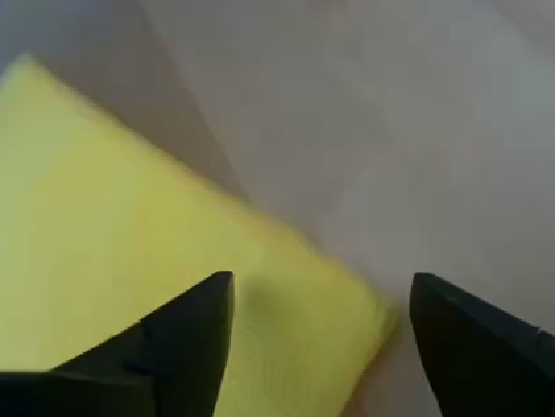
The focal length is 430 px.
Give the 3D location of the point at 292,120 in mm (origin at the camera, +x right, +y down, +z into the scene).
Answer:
(5, -30, 147)

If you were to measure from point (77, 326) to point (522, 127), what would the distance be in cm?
15.5

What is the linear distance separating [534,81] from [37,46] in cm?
22.3

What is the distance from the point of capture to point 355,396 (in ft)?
0.360

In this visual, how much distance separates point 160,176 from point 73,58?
9.2 cm

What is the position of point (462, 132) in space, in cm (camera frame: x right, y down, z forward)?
(5.4, -2.2, 12.4)

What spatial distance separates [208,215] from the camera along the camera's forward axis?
0.145m

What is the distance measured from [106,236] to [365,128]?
0.100 metres

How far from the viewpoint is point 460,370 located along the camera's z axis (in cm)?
7.9

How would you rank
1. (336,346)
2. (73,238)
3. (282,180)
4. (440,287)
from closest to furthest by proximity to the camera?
(440,287)
(336,346)
(282,180)
(73,238)

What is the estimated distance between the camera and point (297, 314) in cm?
12.2

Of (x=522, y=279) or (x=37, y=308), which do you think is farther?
(x=37, y=308)

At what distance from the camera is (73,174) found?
0.571 ft

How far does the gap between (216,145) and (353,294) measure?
2.87 inches

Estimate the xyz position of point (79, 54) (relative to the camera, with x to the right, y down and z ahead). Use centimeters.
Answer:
(-9.3, -7.2, 20.3)

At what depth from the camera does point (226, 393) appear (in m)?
0.122

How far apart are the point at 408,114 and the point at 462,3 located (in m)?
0.043

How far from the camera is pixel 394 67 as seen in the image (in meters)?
0.139

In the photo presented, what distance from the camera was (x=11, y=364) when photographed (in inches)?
6.02

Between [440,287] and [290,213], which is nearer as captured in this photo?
[440,287]

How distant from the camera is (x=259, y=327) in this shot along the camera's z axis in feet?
0.411

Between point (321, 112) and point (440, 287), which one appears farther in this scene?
point (321, 112)

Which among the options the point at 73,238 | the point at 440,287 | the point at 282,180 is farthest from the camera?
the point at 73,238
